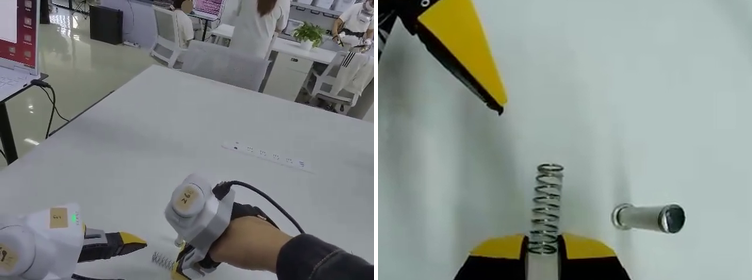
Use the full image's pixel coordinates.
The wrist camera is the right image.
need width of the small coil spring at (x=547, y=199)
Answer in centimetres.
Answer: 1.5 cm.
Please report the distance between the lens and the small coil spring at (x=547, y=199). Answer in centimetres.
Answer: 12.3 cm.
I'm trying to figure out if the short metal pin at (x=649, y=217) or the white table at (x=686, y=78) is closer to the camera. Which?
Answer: The short metal pin.
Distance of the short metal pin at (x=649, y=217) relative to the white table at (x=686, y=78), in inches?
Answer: 5.4 in.
